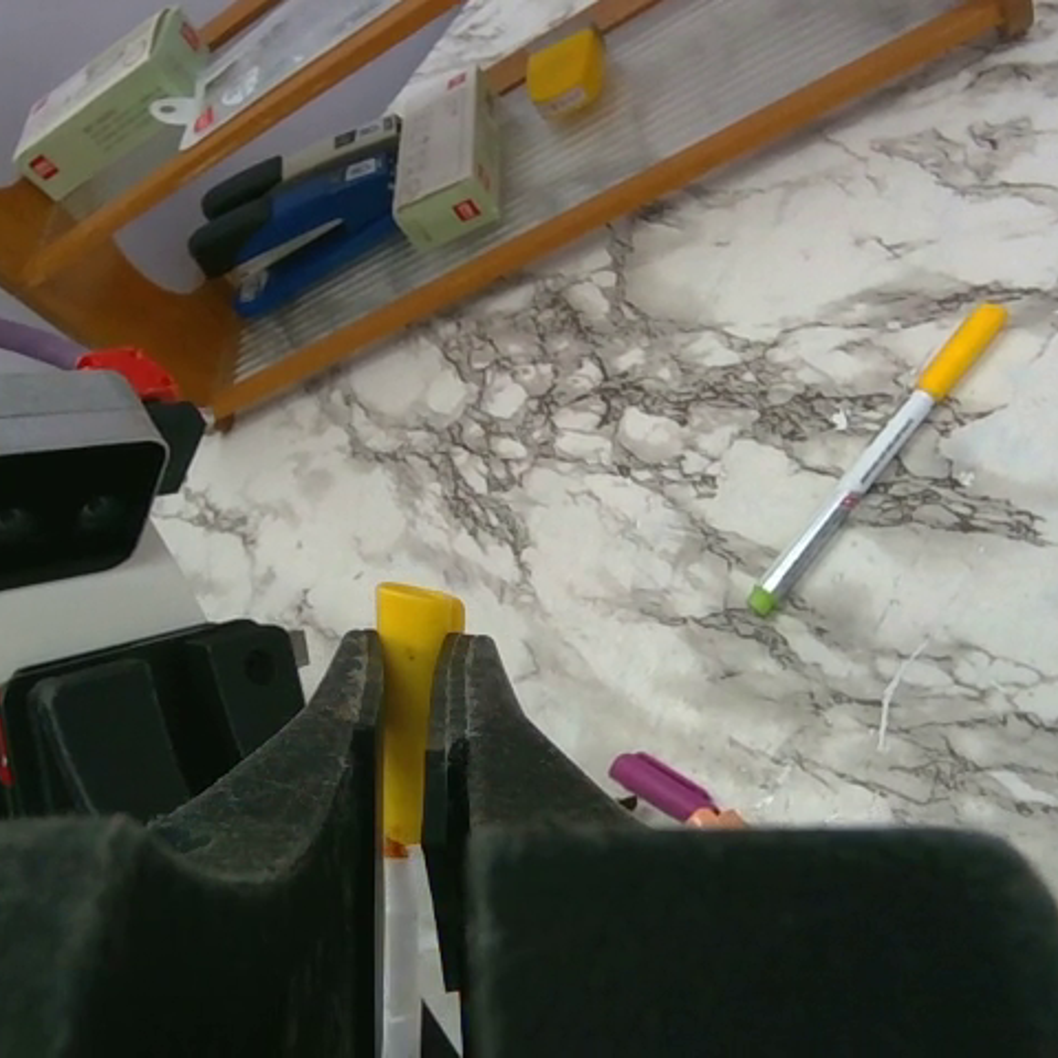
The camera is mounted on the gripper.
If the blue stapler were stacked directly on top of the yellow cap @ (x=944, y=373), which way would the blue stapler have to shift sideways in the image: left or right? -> right
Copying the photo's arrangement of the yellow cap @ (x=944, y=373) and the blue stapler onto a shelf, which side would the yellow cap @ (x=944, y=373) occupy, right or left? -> right
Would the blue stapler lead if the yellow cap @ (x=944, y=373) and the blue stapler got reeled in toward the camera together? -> no
